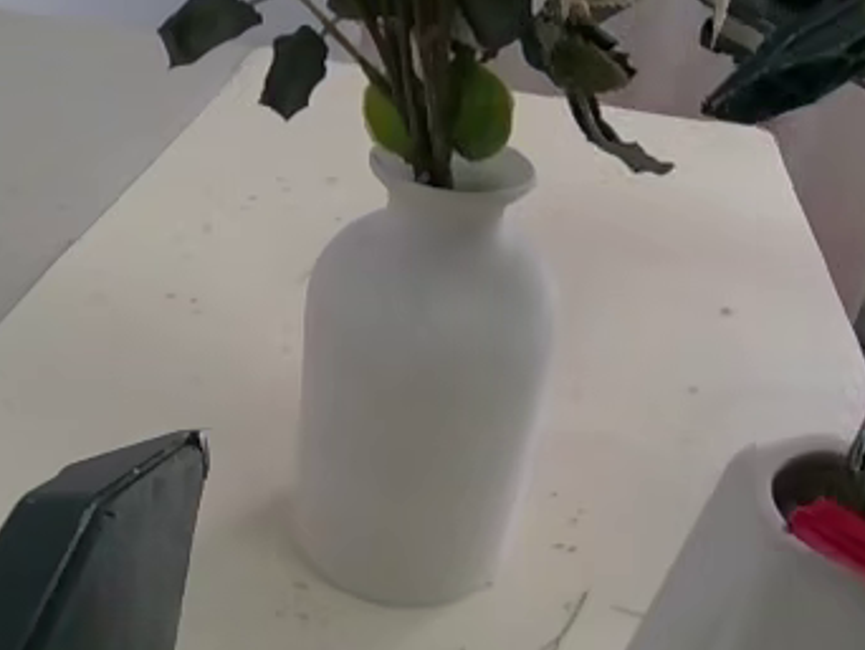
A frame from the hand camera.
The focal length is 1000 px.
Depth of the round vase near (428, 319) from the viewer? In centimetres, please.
26.5 cm.
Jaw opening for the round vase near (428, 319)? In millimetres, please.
70 mm.
